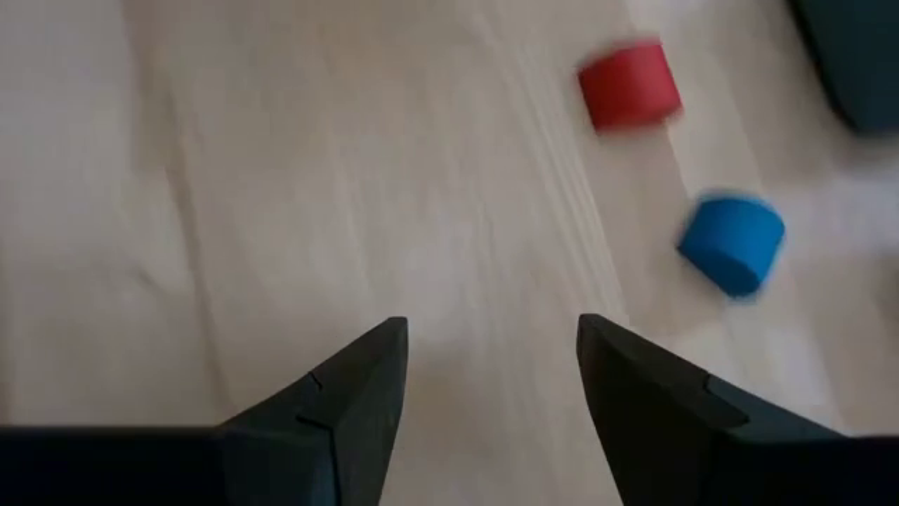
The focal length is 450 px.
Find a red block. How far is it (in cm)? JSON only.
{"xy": [628, 85], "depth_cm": 17.5}
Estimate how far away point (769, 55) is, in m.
0.229
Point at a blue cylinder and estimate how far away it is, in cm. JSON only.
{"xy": [731, 242], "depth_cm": 17.2}
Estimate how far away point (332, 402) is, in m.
0.065
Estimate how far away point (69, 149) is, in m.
0.126
